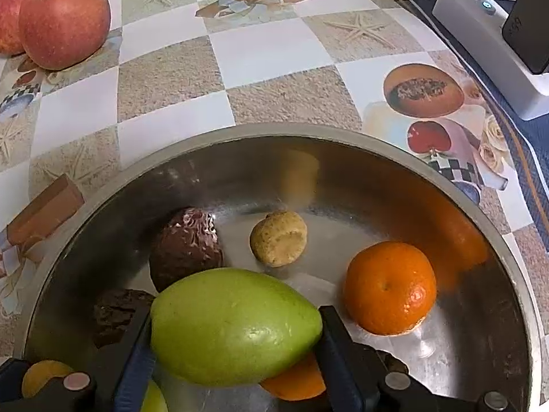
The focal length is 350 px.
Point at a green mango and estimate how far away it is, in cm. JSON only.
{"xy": [226, 325], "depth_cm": 9.4}
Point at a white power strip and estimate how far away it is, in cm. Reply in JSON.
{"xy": [474, 18], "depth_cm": 17.0}
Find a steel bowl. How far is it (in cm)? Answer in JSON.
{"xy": [359, 191], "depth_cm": 15.3}
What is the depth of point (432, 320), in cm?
14.0
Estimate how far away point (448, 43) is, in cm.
19.7
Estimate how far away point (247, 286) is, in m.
0.103
